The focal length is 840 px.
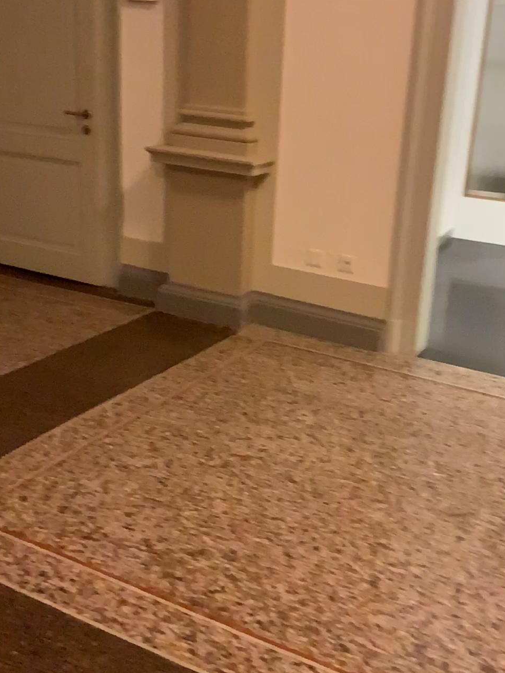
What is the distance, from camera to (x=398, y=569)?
2.45 meters

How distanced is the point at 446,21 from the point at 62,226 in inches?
97.6

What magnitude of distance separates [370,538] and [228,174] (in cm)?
221

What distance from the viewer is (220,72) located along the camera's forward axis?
417 centimetres

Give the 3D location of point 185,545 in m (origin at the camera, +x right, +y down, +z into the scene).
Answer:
(-0.20, 0.62, 2.52)

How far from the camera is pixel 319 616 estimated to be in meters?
2.24

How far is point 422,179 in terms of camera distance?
3.91 meters

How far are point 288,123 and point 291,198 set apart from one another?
0.37 m

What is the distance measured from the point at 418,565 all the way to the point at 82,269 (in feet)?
10.0

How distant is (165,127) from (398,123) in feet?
4.08

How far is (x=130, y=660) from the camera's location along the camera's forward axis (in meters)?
2.06

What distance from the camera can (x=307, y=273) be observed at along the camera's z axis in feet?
14.1

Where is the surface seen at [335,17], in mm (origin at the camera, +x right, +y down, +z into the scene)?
(385, -1487, 3851)

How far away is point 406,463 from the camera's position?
3085 mm

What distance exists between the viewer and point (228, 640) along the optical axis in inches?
84.1

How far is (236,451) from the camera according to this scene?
3.11 metres

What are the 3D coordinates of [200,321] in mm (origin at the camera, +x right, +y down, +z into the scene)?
(-270, -83, 4442)

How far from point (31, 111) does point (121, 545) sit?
10.3 feet
